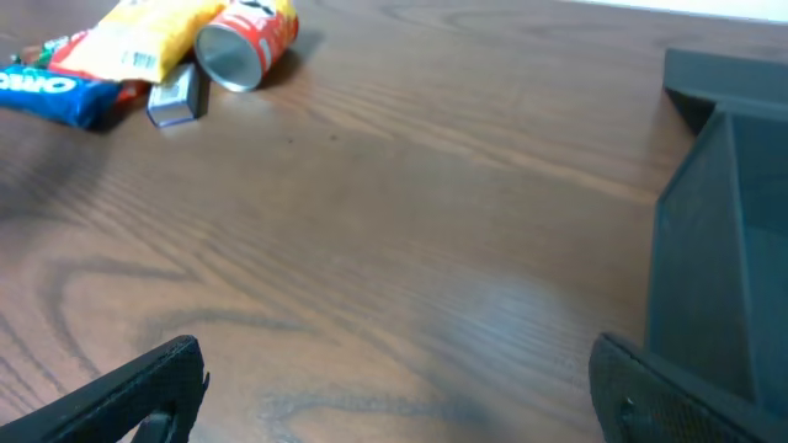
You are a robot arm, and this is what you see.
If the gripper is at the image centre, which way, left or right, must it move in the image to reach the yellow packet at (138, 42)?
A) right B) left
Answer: B)
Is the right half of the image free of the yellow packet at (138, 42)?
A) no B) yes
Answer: B)
